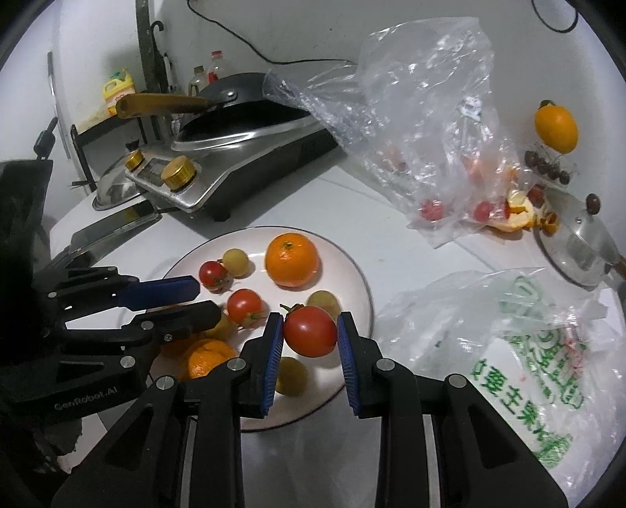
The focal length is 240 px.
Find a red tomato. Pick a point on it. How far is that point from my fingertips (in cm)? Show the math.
Where the fingertips would meet: at (311, 322), depth ≈ 12.9 cm
Red tomato: at (309, 330), depth ≈ 11.3 cm
Ahead = object depth - fingertip depth = 11.3 - 12.9 = -1.6 cm
Right of the fingertips ≈ -0.1 cm
Down from the fingertips ≈ 0.0 cm
Straight-line distance = √(ahead² + right² + down²) = √((-1.6)² + (-0.1)² + 0.0²) = 1.6 cm
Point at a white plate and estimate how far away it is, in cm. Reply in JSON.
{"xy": [340, 277], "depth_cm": 18.5}
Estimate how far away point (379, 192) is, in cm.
32.1
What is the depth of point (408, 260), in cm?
22.6
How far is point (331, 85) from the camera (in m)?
0.35
